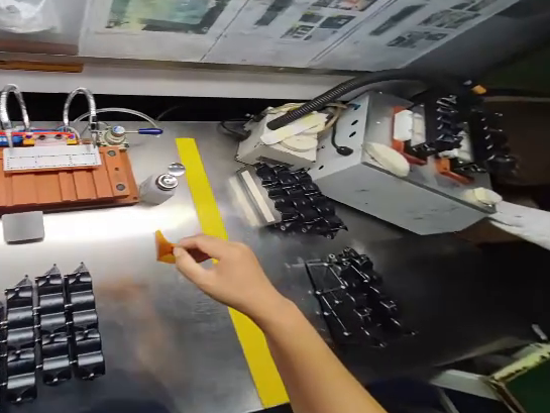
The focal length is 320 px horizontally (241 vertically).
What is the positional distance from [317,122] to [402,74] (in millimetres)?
193

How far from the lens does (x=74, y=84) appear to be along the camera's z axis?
437 millimetres

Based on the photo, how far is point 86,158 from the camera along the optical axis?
1.553 ft

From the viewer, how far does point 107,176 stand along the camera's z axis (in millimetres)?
509

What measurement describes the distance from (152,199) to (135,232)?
91mm

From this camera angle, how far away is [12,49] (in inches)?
12.22

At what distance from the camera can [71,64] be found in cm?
39.4

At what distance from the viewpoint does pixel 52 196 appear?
1.471 ft

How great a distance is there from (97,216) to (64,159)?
184mm

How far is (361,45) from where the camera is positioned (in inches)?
24.89

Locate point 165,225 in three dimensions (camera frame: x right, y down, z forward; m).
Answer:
(-0.199, 0.060, 0.646)

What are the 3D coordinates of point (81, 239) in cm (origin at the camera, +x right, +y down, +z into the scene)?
(-31.9, 9.6, 52.4)

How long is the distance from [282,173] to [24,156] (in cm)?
53.8

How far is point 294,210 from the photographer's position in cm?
75.6

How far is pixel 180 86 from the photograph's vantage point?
550mm

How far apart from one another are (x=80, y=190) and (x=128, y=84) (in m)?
0.270

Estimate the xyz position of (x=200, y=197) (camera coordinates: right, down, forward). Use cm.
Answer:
(-13.8, -1.7, 70.0)
